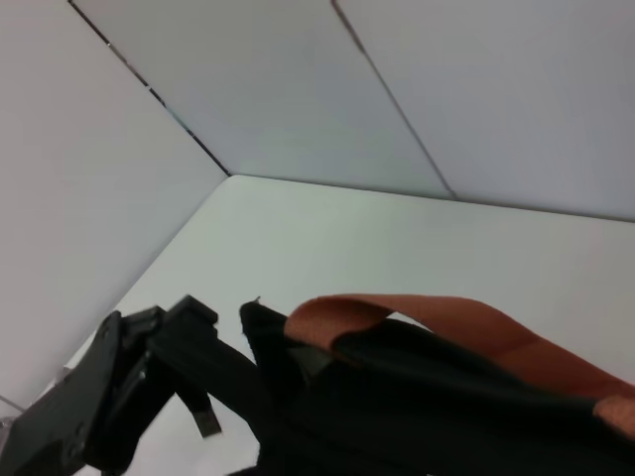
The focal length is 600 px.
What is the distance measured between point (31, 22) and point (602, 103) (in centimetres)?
61.0

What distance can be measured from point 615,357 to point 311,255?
31.7 centimetres

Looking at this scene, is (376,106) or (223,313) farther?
(223,313)

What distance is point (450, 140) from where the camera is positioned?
48.5 cm

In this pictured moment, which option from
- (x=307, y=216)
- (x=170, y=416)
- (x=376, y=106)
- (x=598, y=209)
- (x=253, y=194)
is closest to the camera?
(x=598, y=209)

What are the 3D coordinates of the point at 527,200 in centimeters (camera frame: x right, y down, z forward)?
(16.6, -3.2, 49.2)

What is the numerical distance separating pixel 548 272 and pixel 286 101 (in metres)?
0.298

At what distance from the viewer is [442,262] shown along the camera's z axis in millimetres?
505

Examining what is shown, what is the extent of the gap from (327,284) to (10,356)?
0.425m

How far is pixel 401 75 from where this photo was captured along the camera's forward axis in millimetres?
456

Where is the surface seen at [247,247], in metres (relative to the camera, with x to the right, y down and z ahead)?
(-0.089, 0.009, 0.697)

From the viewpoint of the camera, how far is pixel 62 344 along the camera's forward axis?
2.513 feet

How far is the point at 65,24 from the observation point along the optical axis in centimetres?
70.3

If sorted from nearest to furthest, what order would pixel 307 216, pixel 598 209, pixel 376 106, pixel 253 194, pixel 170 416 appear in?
pixel 598 209, pixel 376 106, pixel 170 416, pixel 307 216, pixel 253 194

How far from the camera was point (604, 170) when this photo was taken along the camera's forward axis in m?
0.410

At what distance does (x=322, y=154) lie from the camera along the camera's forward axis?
636 mm

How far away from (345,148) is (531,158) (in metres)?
0.203

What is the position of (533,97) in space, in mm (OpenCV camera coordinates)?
(136, -92, 394)

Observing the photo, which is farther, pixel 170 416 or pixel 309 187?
pixel 309 187

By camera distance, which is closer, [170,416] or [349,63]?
[349,63]

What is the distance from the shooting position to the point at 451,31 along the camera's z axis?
1.280 feet

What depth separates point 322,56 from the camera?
1.623 ft

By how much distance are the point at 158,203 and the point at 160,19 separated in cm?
27.3
